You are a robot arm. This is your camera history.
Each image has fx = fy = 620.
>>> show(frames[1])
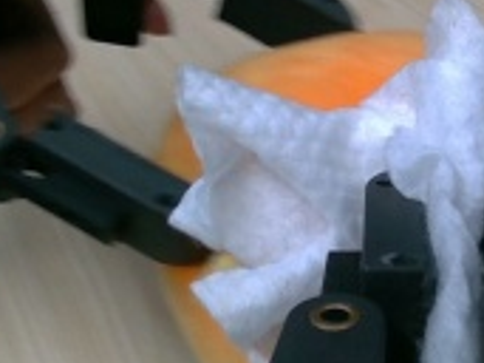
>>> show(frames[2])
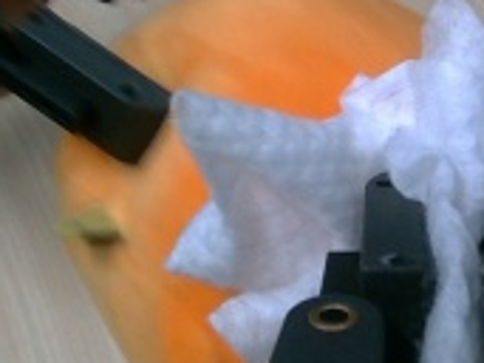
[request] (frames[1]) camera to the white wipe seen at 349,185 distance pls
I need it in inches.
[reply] Roughly 4.3 inches from the viewpoint.
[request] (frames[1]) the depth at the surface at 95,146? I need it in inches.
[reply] Its depth is about 5.4 inches.
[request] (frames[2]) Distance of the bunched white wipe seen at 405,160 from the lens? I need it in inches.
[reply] Somewhere near 3.8 inches.
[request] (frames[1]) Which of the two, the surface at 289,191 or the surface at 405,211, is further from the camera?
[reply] Farther: the surface at 289,191
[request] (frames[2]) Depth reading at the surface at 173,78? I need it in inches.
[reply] I'd estimate 5.5 inches.
